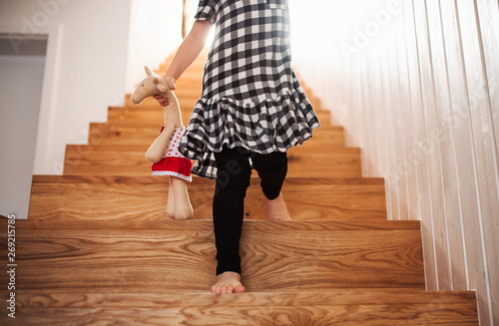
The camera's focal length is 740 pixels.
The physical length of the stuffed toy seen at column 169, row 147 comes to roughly 0.41 m.
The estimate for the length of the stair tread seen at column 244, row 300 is 0.95 m.
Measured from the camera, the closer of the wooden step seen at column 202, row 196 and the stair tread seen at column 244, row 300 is the stair tread.
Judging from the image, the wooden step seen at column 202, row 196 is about 1.01 m long.
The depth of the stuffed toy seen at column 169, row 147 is 1.96 m.
